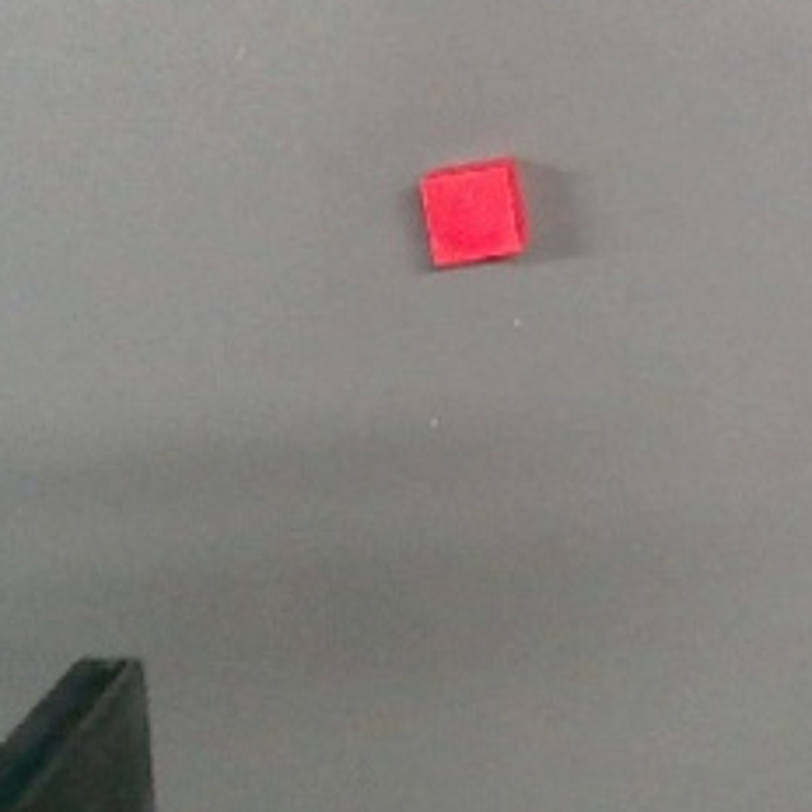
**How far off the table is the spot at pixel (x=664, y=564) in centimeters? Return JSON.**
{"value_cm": 0.0}

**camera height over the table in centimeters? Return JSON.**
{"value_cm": 57.9}

